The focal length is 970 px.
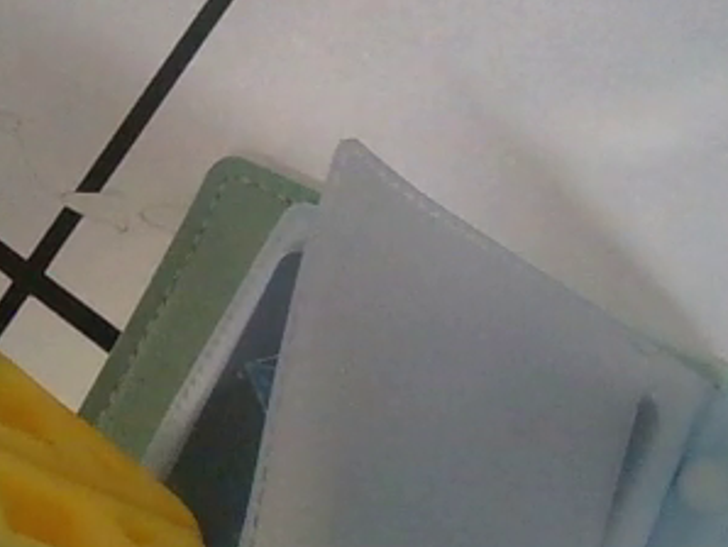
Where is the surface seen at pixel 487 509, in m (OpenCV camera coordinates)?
(0.015, 0.028, 0.116)

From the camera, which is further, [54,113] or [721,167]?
[54,113]

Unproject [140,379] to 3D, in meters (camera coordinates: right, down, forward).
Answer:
(-0.034, 0.016, 0.142)

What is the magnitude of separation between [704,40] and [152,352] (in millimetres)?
90

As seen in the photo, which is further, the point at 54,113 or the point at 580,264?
the point at 54,113

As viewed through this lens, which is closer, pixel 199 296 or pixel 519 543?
pixel 519 543

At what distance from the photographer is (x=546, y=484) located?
0.392 ft

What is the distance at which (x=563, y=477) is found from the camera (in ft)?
0.40

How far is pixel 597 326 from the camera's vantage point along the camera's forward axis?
0.13 meters

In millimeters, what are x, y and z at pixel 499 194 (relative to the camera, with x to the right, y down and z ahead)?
(19, -11, 140)

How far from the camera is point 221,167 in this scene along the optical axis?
0.15m

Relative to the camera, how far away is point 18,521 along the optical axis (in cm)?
9.4

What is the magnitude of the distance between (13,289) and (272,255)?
0.146 ft

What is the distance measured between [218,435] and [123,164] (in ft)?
0.15

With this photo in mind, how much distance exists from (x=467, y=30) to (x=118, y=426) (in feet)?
0.26

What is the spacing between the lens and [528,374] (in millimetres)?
121

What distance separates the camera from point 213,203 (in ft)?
0.48

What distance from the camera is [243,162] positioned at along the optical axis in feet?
0.49

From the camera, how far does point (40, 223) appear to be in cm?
15.2

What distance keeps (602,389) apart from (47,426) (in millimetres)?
68
